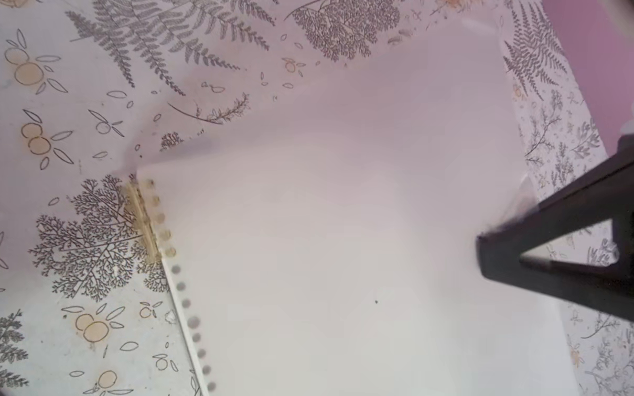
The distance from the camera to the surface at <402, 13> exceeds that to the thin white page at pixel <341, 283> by 3 in.
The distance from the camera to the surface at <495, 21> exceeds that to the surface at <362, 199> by 5 in.
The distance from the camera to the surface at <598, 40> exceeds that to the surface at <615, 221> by 13 in.
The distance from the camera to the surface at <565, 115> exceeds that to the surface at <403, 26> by 4 in.
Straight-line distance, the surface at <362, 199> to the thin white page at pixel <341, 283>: 2 in.
